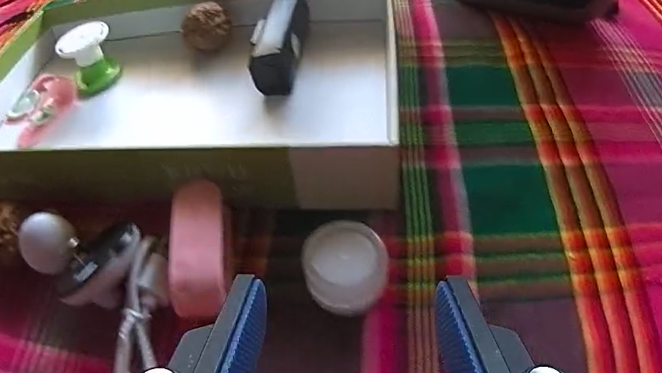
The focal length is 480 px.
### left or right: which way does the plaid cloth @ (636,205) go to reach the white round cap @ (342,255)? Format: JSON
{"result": "left"}

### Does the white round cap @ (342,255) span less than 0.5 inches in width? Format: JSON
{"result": false}

